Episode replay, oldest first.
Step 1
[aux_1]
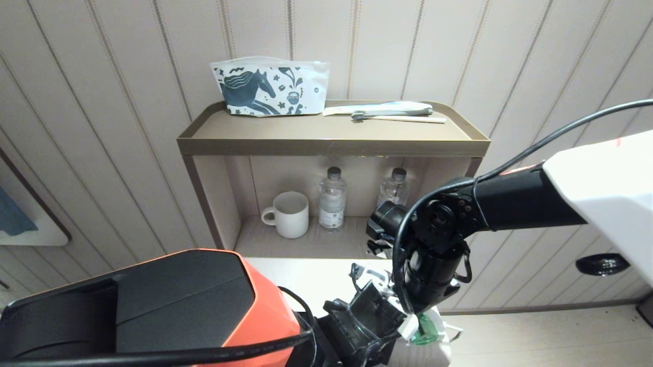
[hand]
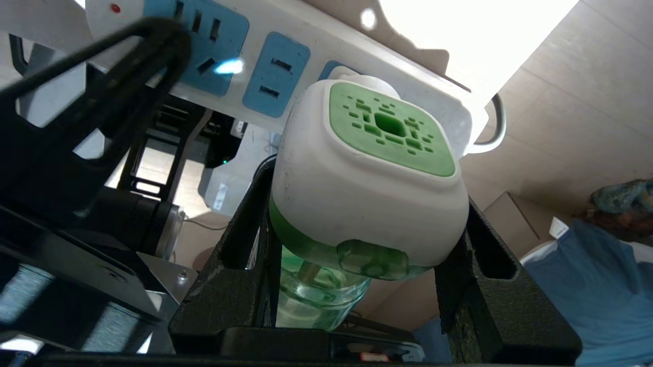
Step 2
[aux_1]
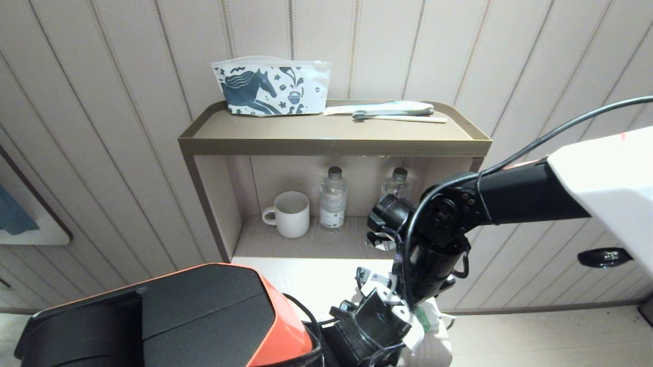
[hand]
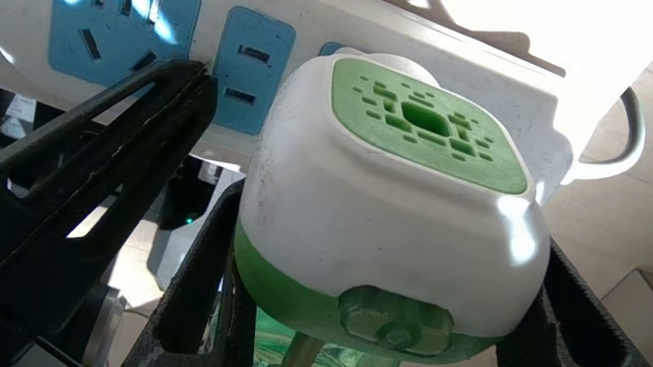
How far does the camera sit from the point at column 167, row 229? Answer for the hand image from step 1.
About 402 mm from the camera.
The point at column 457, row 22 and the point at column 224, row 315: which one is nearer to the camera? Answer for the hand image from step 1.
Pretty sure it's the point at column 224, row 315.
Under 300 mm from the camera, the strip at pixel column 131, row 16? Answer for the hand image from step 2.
yes
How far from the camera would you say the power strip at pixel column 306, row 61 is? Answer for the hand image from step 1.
The power strip at pixel column 306, row 61 sits about 147 mm away.
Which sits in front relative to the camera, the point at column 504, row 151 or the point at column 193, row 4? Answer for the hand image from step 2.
Should be the point at column 504, row 151.
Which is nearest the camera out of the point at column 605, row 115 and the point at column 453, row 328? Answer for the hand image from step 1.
That's the point at column 453, row 328.
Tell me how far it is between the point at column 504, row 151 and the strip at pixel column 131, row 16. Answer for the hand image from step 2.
They're about 112 mm apart.
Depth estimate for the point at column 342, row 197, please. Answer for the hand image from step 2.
Roughly 84 mm from the viewpoint.
